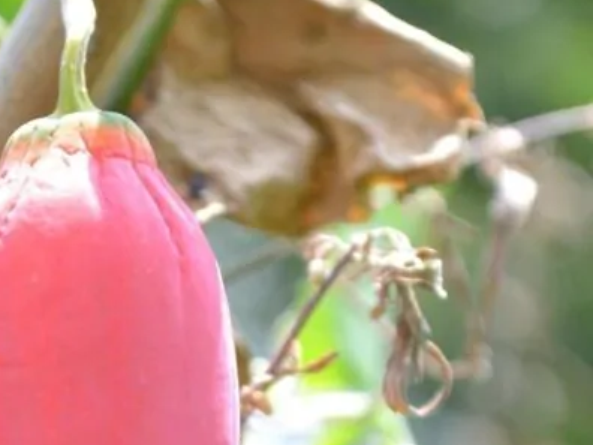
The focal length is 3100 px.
> I'm trying to tell which is farther from the camera, the withered leaf at 301,99 or the spot at pixel 174,297.
the withered leaf at 301,99
> Taking depth into account, what's the distance between the spot at pixel 174,297 and the withered leaf at 301,99?
~6.0 cm
> Depth of the spot at pixel 59,315 from the viewer?
~19.3 cm
> Check: the spot at pixel 21,399 nearer than 40 cm to camera?
yes
> how far away is the spot at pixel 189,352 from the camera in this shot
~19.6 cm
